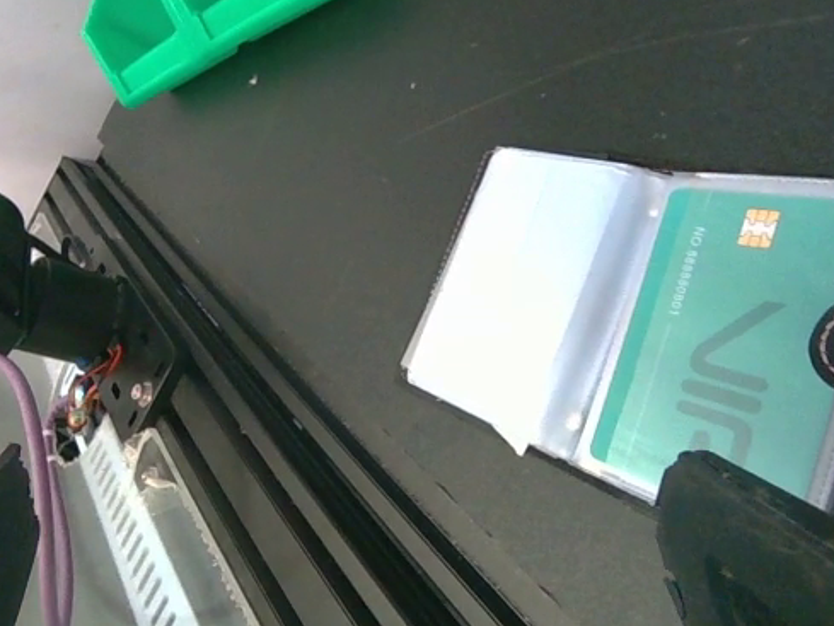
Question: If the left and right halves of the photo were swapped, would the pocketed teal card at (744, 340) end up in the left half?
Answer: yes

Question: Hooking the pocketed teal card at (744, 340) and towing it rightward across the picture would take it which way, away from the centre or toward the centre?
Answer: away from the centre

